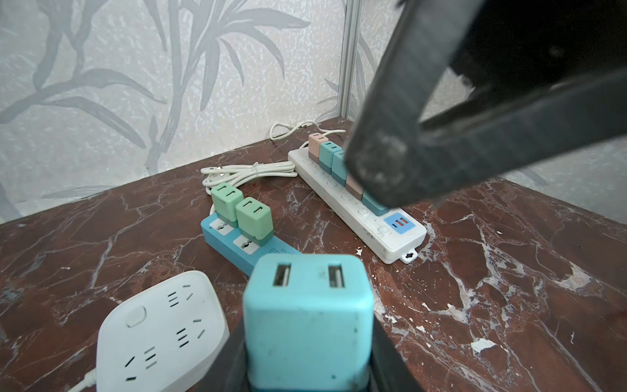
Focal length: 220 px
What's the distance to point [72, 367] from the camera position in mm?
approx. 206mm

How far away from the viewer does the plug @ [307, 316] sit in mm?
approx. 63mm

camera to the long white strip @ [373, 230] longer than camera to point [366, 338]? Return a boolean.
true

Please report the distance between the lens and point [446, 243]. Use mm.
approx. 339mm

What's the depth to point [246, 18] in mm?
approx. 485mm

For this image, determine the depth of point [541, 212]. Use mm.
approx. 406mm

